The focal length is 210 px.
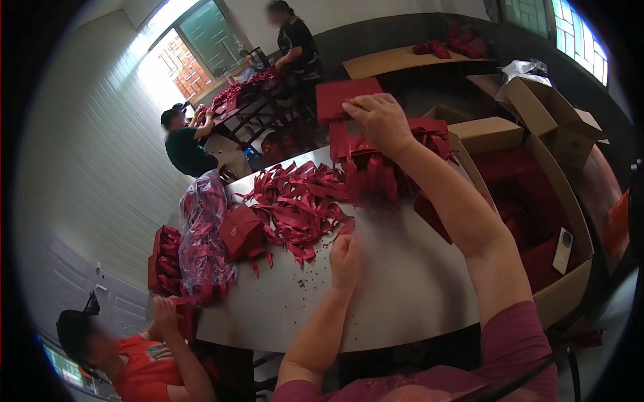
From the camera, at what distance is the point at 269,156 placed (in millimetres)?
1932

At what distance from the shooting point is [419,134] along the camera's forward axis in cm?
43.4

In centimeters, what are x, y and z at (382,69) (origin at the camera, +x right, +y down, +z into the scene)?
(45.6, -125.5, 144.1)

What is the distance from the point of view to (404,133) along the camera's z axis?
1.039 feet

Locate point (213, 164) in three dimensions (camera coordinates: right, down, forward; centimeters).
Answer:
(-98.2, -41.2, 150.0)

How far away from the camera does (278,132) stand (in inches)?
71.24

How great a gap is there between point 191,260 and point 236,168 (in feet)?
4.87

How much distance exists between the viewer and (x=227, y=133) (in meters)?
1.97

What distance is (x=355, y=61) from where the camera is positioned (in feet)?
5.82

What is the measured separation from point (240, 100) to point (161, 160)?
3.117 feet

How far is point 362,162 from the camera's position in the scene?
0.47 metres

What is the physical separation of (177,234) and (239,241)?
17.00 inches

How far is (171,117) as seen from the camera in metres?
1.25

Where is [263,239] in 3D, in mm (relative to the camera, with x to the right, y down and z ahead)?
(-204, 80, 609)

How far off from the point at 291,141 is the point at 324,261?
1536 mm

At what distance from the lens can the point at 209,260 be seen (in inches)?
22.30
